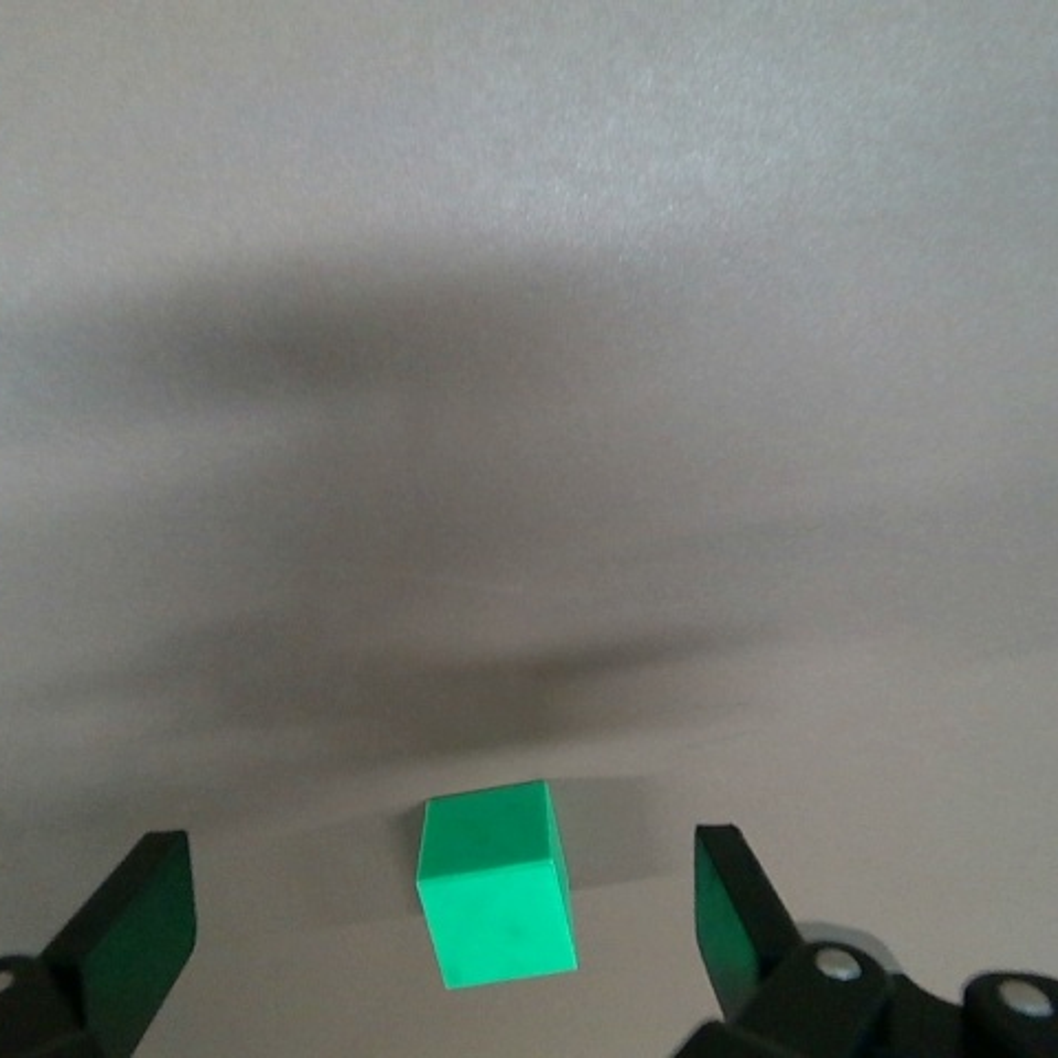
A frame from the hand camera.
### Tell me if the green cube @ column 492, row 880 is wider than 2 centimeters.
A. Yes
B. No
A. Yes

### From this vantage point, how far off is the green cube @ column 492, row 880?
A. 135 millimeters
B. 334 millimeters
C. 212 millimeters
C. 212 millimeters

